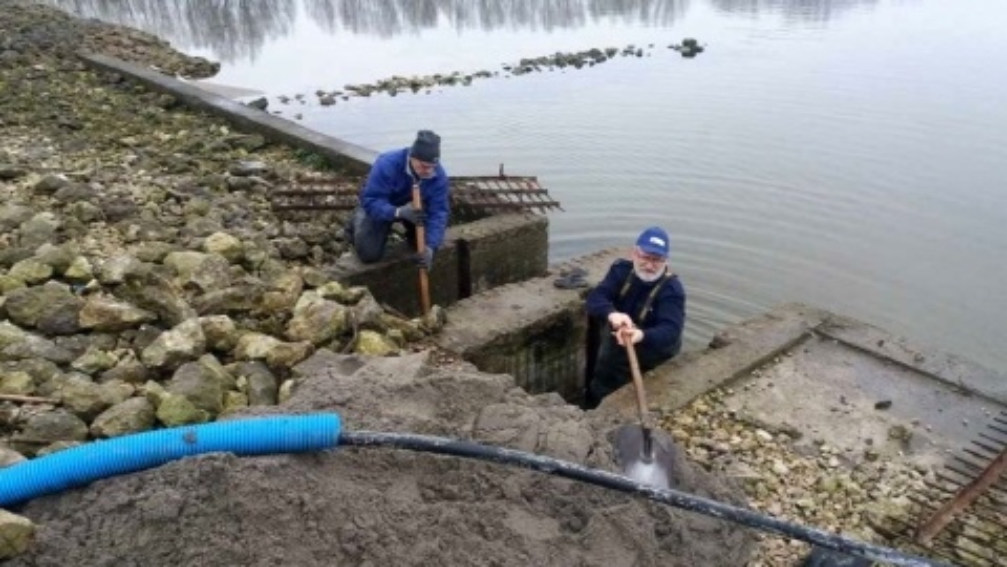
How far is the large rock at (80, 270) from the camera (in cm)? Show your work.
Edges: (63, 274), (93, 274)
Actual size: about 19.2 cm
Size in the image = 93 - 63 = 30 px
Focal length: about 790 px
Distance from the camera = focal length * actual size / size in the image = 790 * 19.2 / 30 = 505.6 cm
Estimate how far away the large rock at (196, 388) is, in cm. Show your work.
Edges: (172, 376), (223, 406)
Actual size: about 29.9 cm
Size in the image = sqrt((223 - 172)^2 + (406 - 376)^2) = 59 px
Distance from the camera = focal length * actual size / size in the image = 790 * 29.9 / 59 = 400.4 cm
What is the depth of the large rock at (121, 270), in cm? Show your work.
Edges: (98, 278), (149, 264)
Actual size: about 32.9 cm
Size in the image = sqrt((149 - 98)^2 + (278 - 264)^2) = 53 px
Distance from the camera = focal length * actual size / size in the image = 790 * 32.9 / 53 = 490.4 cm
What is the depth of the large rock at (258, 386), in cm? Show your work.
Edges: (258, 361), (258, 406)
Actual size: about 24.1 cm
Size in the image = 406 - 361 = 45 px
Distance from the camera = focal length * actual size / size in the image = 790 * 24.1 / 45 = 423.1 cm
